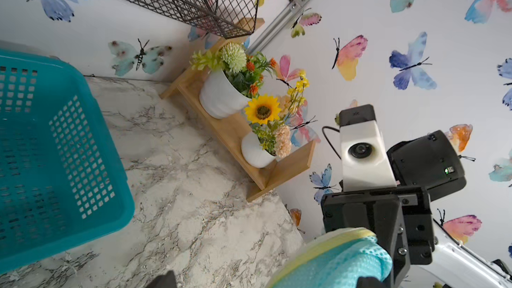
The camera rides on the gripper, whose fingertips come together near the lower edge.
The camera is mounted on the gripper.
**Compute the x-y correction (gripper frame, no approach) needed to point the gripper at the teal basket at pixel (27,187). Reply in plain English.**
Move the gripper 346 mm to the left and 108 mm down.

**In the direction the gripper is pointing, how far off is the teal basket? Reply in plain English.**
Looks like 222 mm.

